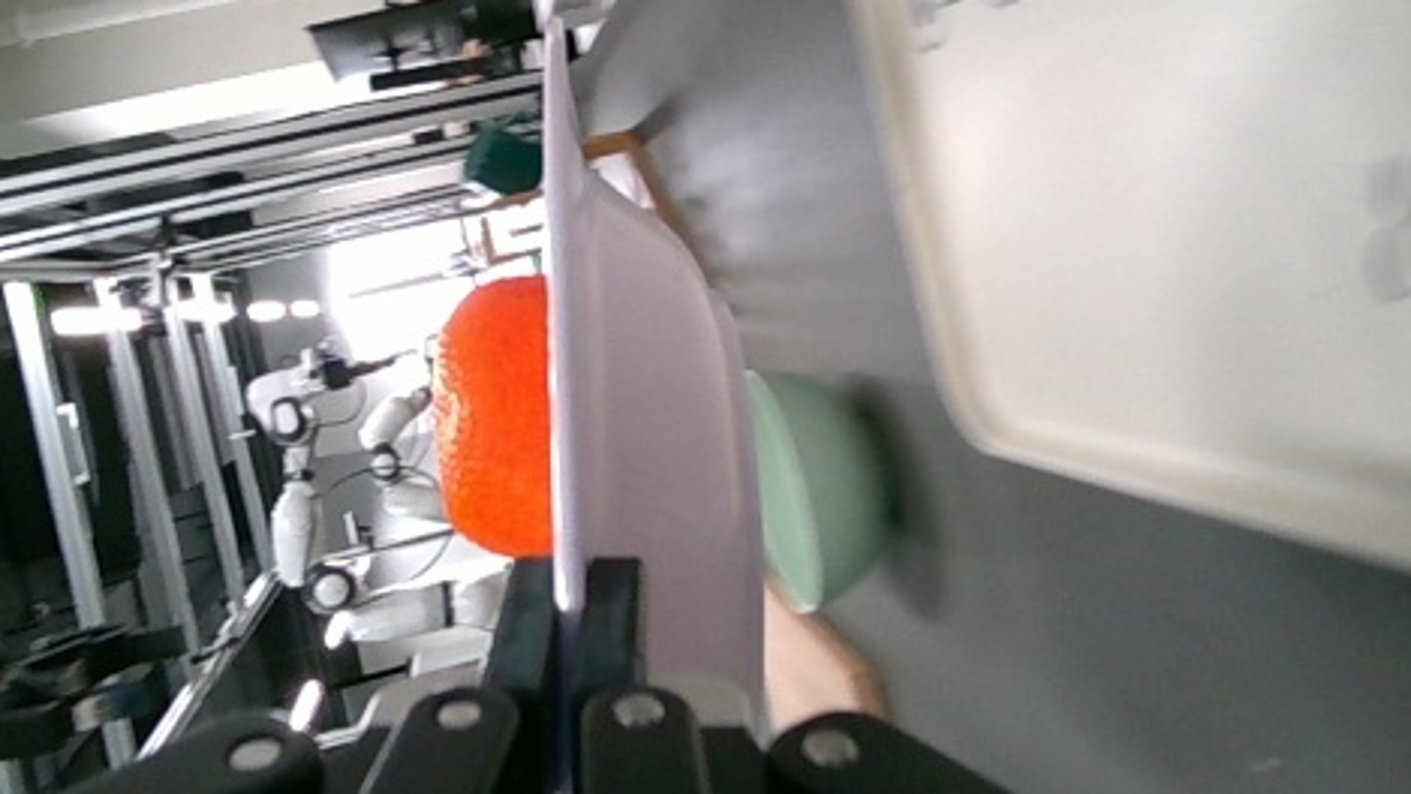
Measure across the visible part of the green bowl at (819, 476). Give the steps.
Physical size ≈ 11.3 cm
Edge pixels: (811, 379), (835, 597)
Size in the image = √((835 - 811)² + (597 - 379)²) = 219 px
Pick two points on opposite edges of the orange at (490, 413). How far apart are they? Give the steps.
Physical size ≈ 5.0 cm
Edge pixels: (490, 281), (490, 548)
Size in the image = 548 - 281 = 267 px
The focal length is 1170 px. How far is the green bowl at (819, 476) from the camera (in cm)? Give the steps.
Distance = focal length × physical size / size in the image = 1170 × 11.3 / 219 = 60.4 cm
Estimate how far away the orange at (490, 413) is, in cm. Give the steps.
Distance = focal length × physical size / size in the image = 1170 × 5.0 / 267 = 21.9 cm
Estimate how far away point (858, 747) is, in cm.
11.0
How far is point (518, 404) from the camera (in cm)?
20.8
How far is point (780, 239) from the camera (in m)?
0.72
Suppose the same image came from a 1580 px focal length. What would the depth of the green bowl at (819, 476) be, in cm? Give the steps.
Distance = focal length × physical size / size in the image = 1580 × 11.3 / 219 = 81.5 cm
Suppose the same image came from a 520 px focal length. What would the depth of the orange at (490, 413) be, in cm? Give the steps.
Distance = focal length × physical size / size in the image = 520 × 5.0 / 267 = 9.7 cm
